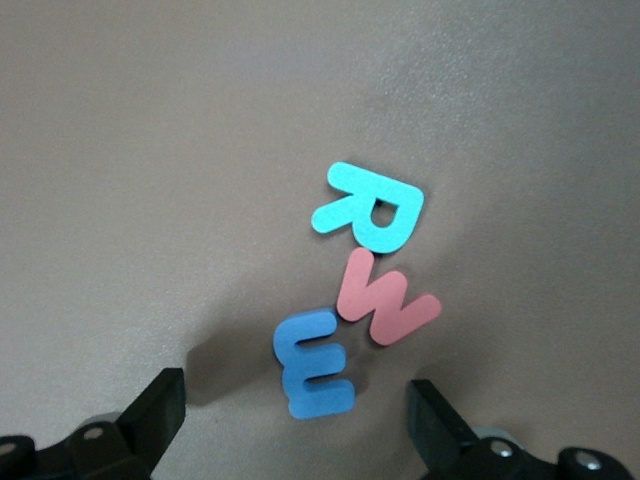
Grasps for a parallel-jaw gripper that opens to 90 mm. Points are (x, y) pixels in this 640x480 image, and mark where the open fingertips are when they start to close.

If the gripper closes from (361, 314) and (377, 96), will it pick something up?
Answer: No

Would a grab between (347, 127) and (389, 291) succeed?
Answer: No

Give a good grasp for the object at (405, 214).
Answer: [[268, 225], [456, 351]]

